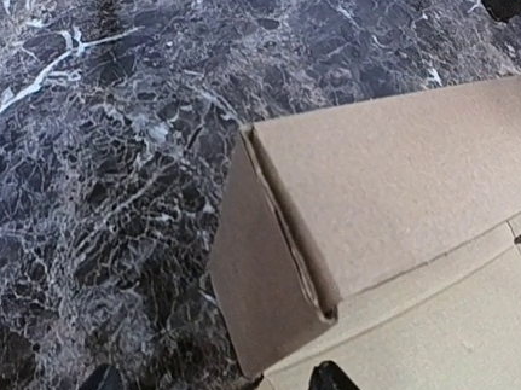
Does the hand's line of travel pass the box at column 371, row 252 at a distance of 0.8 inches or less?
No
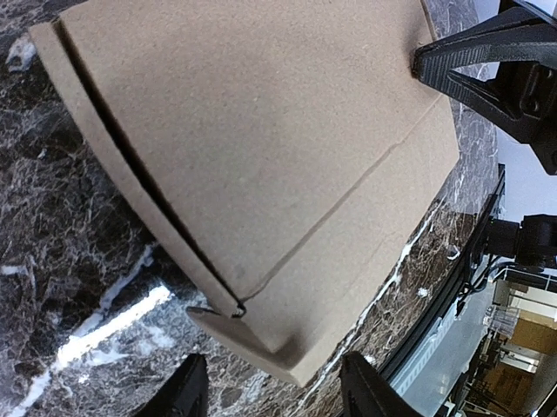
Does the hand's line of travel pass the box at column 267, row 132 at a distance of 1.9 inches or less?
No
